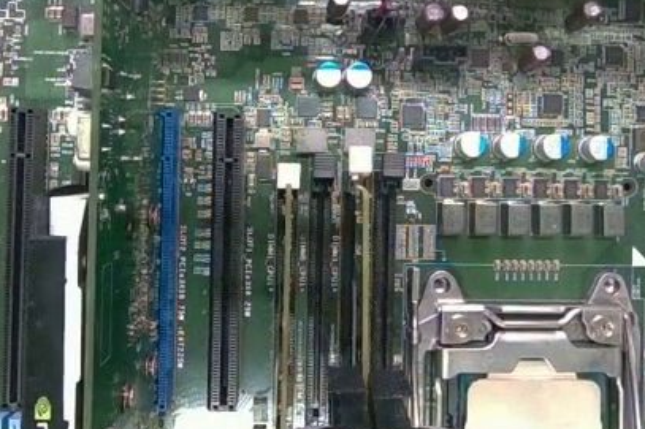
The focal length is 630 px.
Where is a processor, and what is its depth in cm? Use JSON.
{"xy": [536, 413], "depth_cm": 19.3}
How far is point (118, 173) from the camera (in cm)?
14.0
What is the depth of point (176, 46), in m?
0.199
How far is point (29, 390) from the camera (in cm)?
12.5
